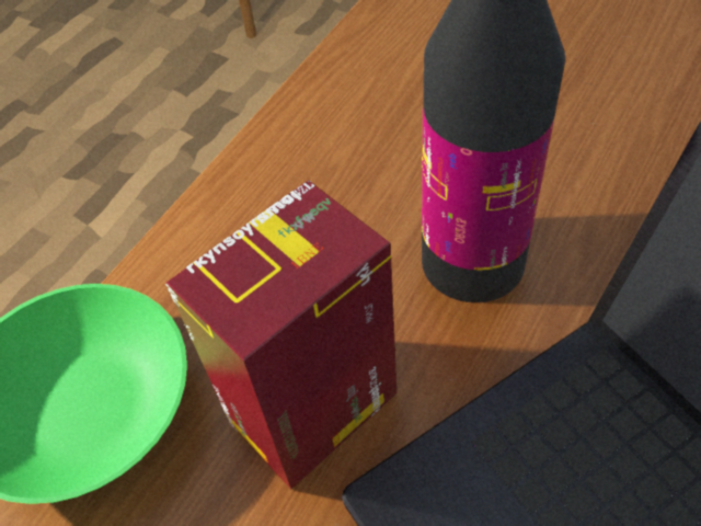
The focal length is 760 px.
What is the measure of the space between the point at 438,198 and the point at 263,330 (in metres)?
0.17

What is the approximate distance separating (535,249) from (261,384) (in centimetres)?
27.9

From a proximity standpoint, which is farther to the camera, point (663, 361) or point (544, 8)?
point (663, 361)

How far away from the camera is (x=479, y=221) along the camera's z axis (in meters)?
0.47

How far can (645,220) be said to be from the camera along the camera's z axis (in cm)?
44.4

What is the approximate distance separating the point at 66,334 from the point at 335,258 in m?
0.26

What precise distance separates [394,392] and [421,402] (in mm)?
18

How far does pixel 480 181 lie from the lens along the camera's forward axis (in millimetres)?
436

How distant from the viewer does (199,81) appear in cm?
189.2

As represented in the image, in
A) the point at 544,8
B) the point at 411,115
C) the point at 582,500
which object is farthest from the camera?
the point at 411,115

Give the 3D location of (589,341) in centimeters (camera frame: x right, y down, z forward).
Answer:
(15.8, 5.2, 49.8)

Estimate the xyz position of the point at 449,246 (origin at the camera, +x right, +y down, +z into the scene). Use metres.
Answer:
(0.065, -0.011, 0.495)

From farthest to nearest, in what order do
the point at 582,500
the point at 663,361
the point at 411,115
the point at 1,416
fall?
the point at 411,115, the point at 1,416, the point at 663,361, the point at 582,500

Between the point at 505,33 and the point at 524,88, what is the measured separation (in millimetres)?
30

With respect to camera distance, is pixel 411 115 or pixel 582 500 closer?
pixel 582 500

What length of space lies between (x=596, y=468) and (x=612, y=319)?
0.10 metres

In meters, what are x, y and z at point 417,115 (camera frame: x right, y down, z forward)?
(0.058, -0.128, 0.655)

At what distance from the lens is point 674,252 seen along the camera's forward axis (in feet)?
1.42

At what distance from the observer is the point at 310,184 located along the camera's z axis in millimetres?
395

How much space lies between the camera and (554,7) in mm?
733

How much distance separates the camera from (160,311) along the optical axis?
1.663 ft

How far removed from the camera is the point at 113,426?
494 millimetres

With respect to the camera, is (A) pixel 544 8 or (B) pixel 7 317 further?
(B) pixel 7 317
